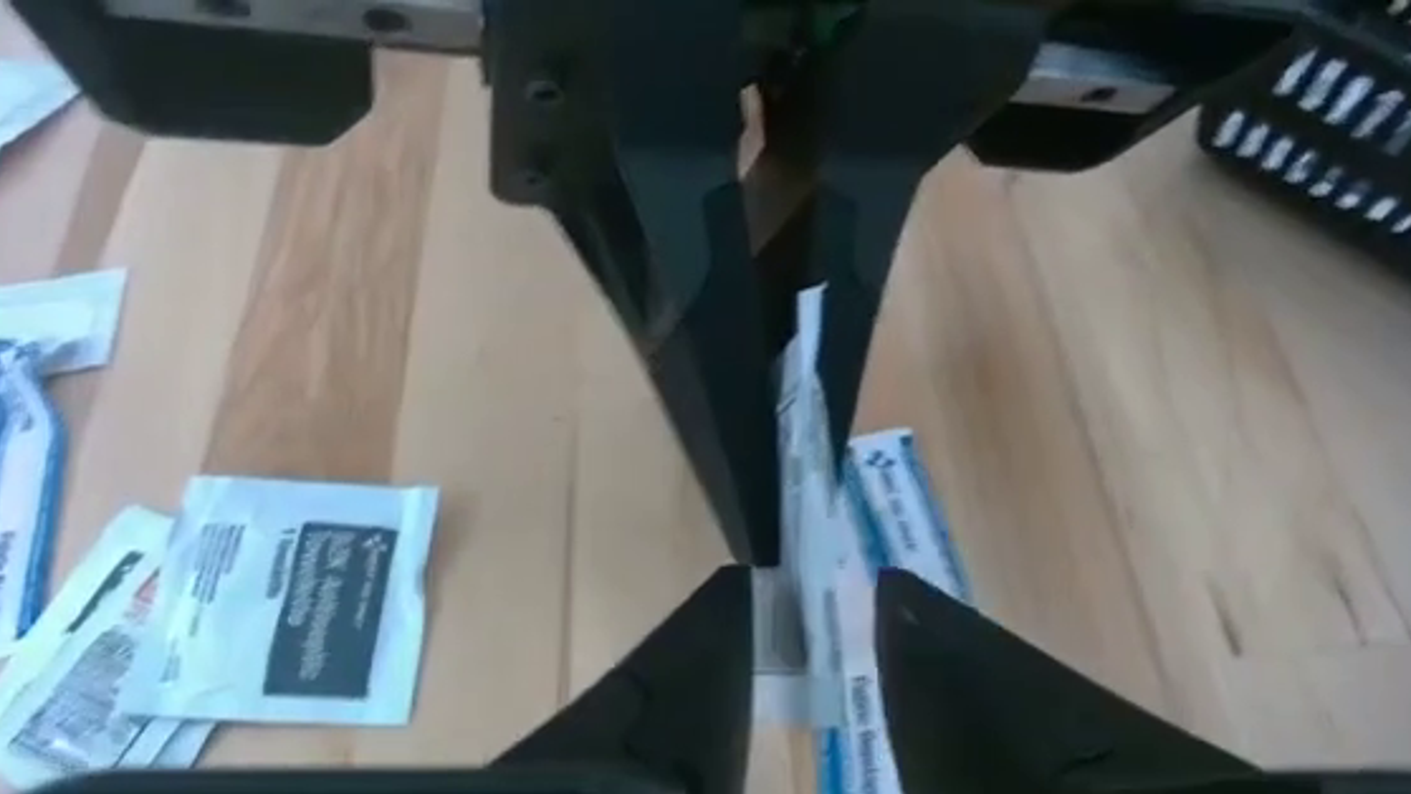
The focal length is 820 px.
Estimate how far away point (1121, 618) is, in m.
0.167
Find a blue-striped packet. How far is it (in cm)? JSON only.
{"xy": [3, 560], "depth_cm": 17.7}
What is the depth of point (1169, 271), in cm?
20.9
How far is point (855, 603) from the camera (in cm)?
17.0
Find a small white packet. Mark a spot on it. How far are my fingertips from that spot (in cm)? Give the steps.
Where the fingertips would meet: at (819, 597), depth ≈ 10.9 cm
Small white packet: at (284, 646), depth ≈ 16.7 cm
Ahead = object depth - fingertip depth = 16.7 - 10.9 = 5.8 cm
Right of the fingertips ≈ -10.4 cm
Down from the fingertips ≈ 2.0 cm
Total distance = √(ahead² + right² + down²) = √(5.8² + (-10.4)² + 2.0²) = 12.1 cm
